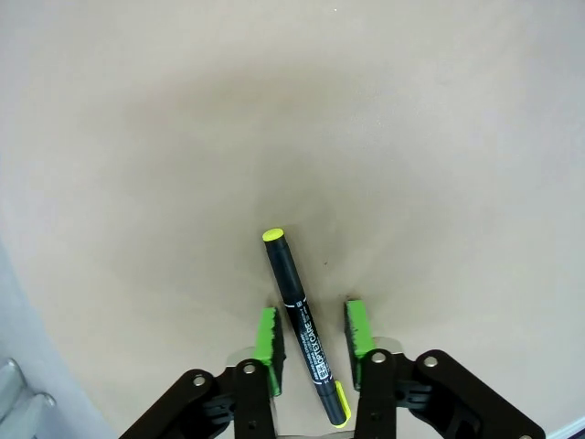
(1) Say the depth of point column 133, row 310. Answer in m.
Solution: Roughly 0.165 metres.
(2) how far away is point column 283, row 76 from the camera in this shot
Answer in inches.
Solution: Estimated at 4.8 inches.
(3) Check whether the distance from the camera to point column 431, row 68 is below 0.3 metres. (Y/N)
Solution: Y
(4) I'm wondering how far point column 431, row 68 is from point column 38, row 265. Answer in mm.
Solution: My estimate is 237 millimetres.
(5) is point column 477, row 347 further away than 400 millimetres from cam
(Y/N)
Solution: N
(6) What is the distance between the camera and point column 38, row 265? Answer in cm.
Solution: I'd estimate 16.3 centimetres.
